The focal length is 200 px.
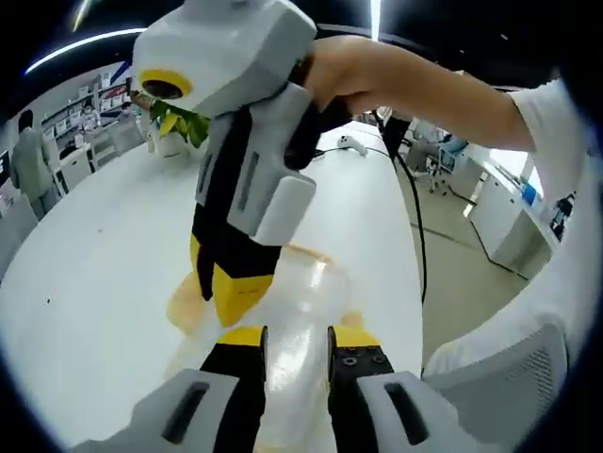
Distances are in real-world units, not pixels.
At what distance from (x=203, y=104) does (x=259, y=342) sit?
0.407ft

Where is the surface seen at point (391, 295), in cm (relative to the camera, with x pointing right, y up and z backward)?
(12.9, -8.5, -24.4)

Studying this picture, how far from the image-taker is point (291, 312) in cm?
21.9

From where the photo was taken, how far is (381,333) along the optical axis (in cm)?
20.3

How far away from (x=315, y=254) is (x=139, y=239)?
1.009ft

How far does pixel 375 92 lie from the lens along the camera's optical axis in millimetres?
90

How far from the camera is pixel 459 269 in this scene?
4.482ft

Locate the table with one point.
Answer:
[85,283]

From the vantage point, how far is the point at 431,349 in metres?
0.873

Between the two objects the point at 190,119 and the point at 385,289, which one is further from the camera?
the point at 190,119

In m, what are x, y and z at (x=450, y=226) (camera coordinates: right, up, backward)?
(1.812, 0.080, -1.853)

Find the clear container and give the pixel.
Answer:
(300, 311)

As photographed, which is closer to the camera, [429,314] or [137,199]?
[137,199]

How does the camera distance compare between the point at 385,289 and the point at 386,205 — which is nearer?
the point at 385,289

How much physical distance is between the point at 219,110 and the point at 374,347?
0.153m

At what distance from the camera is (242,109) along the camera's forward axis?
0.090 meters

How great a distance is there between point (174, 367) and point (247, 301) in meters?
0.155

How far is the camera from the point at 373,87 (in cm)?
8.6

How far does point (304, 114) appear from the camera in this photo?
0.241ft
